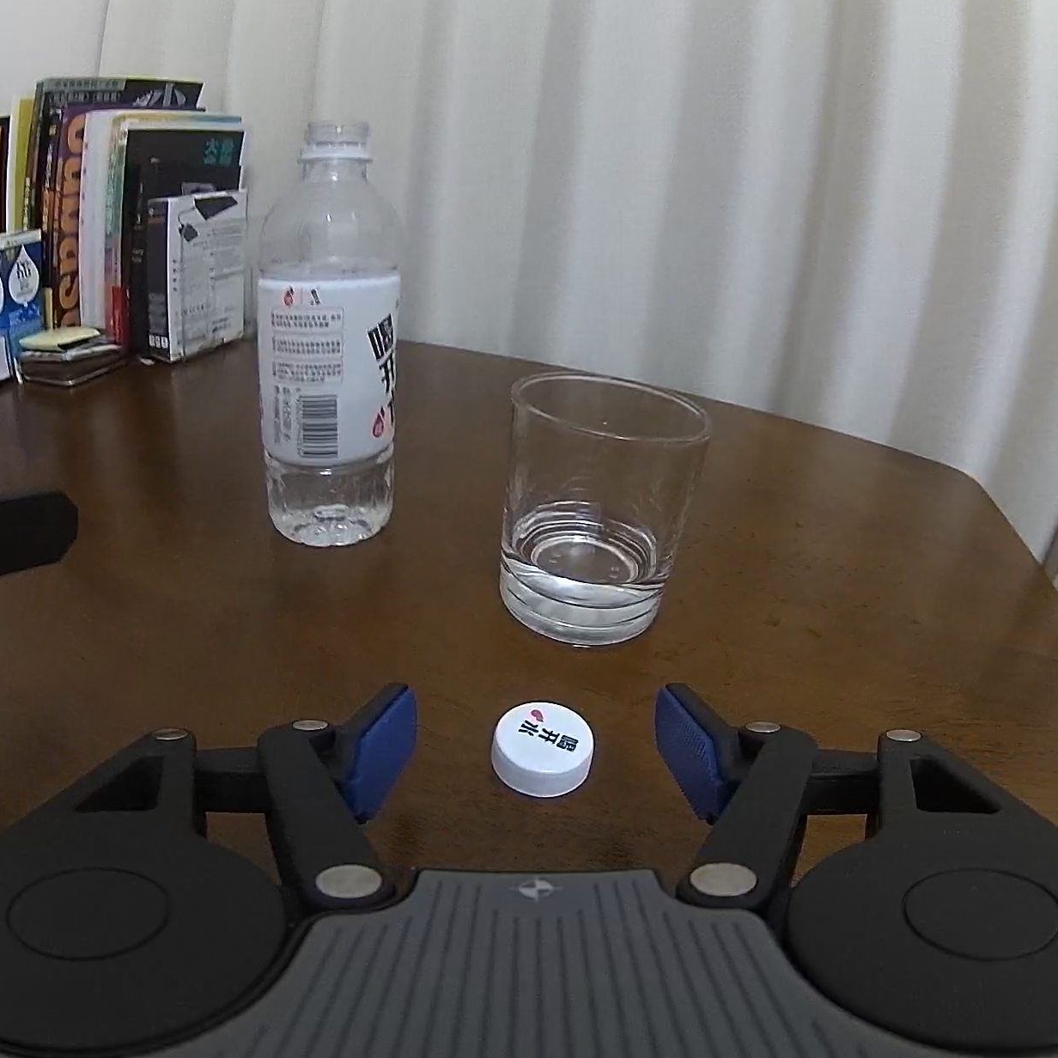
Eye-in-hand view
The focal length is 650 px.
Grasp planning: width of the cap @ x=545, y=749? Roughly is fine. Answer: ~30 millimetres.
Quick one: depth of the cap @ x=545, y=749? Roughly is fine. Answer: ~176 millimetres.
